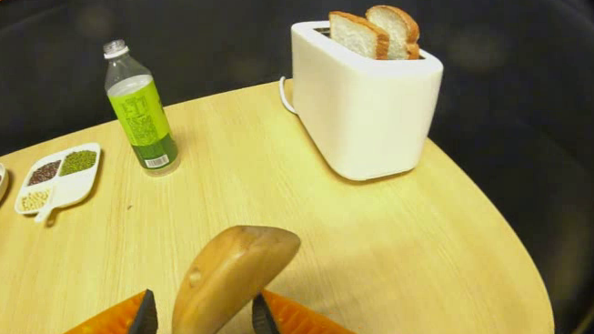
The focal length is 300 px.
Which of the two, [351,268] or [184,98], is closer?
[351,268]

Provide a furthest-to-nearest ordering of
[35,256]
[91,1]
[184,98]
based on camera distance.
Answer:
[184,98] → [91,1] → [35,256]

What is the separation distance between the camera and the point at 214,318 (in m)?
0.103

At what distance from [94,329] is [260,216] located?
9.31 inches

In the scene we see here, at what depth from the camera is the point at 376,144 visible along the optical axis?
0.995 ft

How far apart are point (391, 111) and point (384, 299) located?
197 mm

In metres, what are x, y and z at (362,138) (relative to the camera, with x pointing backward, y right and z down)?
(-0.298, 0.070, -0.032)

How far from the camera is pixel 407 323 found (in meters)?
0.214

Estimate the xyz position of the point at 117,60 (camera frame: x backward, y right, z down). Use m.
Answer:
(-0.258, -0.189, -0.139)

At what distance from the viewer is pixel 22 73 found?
0.358m

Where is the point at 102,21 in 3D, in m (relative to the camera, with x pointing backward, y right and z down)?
(-0.378, -0.326, -0.312)

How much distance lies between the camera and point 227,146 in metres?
0.412

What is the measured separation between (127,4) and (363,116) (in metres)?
0.454

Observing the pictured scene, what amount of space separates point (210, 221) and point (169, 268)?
0.076 m

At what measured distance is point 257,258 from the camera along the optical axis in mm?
102

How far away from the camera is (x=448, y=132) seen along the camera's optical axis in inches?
25.74

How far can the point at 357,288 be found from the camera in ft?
0.802

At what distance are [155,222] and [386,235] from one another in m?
0.259

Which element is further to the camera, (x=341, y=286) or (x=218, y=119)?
(x=218, y=119)

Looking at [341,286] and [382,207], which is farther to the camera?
[382,207]

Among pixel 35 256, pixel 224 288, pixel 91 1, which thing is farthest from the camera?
pixel 91 1

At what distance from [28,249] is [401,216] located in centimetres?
47.2

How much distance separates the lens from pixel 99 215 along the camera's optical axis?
30.5 cm
